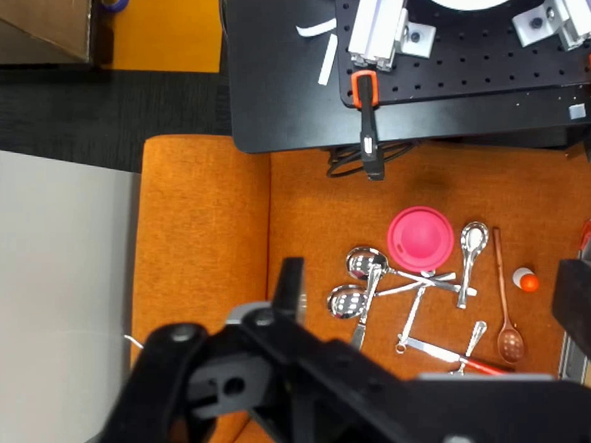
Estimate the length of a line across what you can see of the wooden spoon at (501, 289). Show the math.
Actual size ≈ 21.9 cm
Endpoints: (493, 238), (514, 362)
Size in pixels = sqrt((514 - 493)^2 + (362 - 238)^2) = 126 px
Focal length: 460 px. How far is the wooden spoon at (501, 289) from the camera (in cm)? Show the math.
Distance = focal length * actual size / size in pixels = 460 * 21.9 / 126 = 80.0 cm
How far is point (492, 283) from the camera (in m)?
0.81
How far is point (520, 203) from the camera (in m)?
0.81
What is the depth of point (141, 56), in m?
1.46
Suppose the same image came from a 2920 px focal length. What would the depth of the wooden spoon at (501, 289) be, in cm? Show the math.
Distance = focal length * actual size / size in pixels = 2920 * 21.9 / 126 = 507.5 cm
